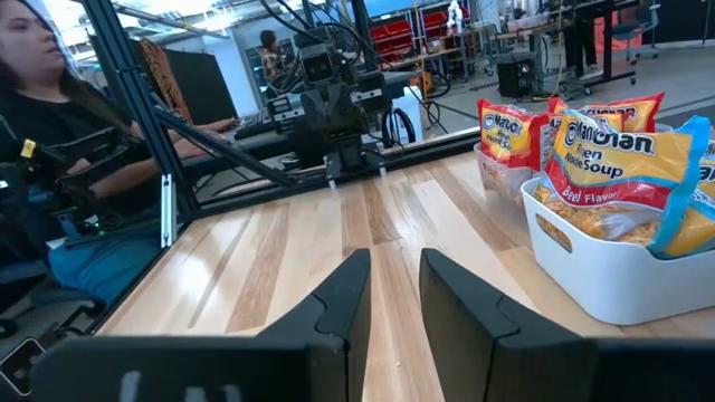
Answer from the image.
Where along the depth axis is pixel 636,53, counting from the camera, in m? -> 4.055
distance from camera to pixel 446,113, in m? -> 3.513
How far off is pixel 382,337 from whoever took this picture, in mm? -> 314
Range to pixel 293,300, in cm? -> 39.3
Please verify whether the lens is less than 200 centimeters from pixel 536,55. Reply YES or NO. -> NO
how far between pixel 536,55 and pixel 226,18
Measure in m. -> 3.248
